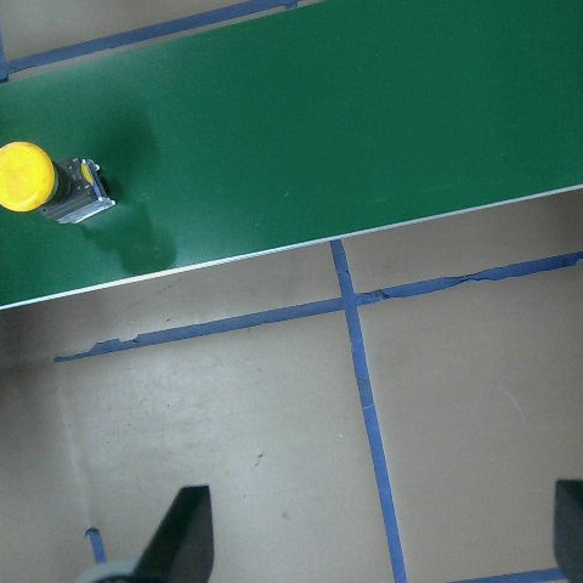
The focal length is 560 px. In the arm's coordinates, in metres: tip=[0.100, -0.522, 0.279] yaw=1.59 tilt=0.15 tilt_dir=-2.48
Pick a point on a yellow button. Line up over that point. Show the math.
Yellow button: at (21, 170)
Going straight down, the gripper lands at: (387, 367)
Gap right in the picture ≈ -0.199 m
Gap up in the picture ≈ 0.130 m
Picture right, in the arm's axes = (cos(yaw), sin(yaw)) = (cos(1.59), sin(1.59)) = (-0.019, 1.000)
Picture up, in the arm's axes = (-sin(yaw), cos(yaw)) = (-1.000, -0.019)
Move = gap right × picture right + gap up × picture up = -0.199 × (-0.019, 1.000) + 0.130 × (-1.000, -0.019) = (-0.126, -0.201) m
Goal = tip + move = (0.100, -0.522) + (-0.126, -0.201) = (-0.026, -0.723) m
Distance to move = √((-0.126)² + (-0.201)²) = 0.237 m
Already lined up (within 0.02 m)? 0.237 ≥ 0.02, so no
